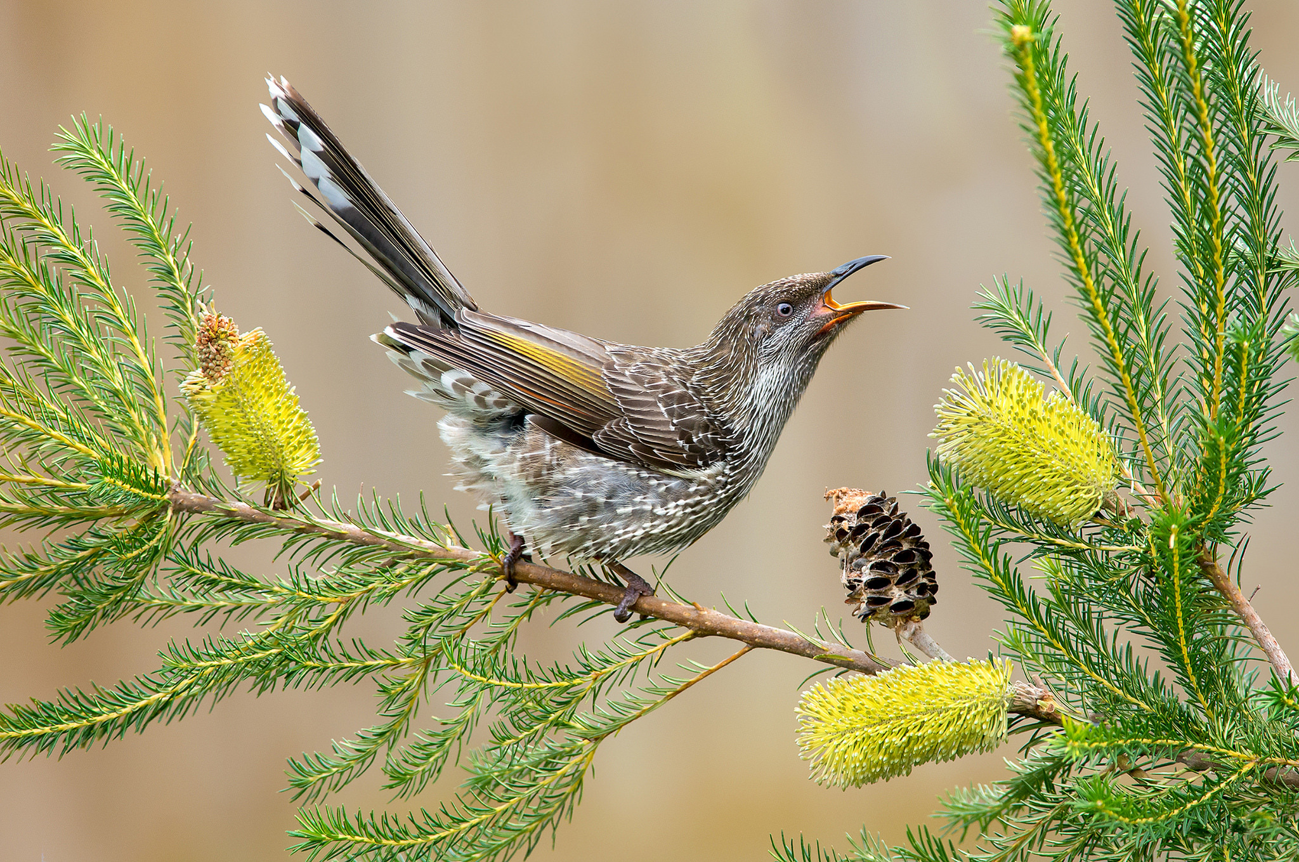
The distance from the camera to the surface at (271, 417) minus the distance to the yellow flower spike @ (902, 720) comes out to nine centimetres.
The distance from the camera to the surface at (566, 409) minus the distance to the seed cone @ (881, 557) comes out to twenty-three centimetres.
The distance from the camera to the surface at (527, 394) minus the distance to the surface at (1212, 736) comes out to thirty-one centimetres.
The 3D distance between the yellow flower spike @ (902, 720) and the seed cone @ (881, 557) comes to ten centimetres.
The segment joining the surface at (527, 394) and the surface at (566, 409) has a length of three centimetres.
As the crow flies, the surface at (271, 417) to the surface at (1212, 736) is thirty-eight centimetres.
